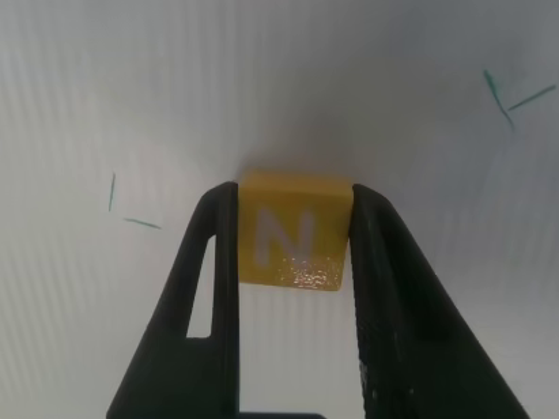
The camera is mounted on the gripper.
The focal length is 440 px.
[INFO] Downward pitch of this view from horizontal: 69 degrees
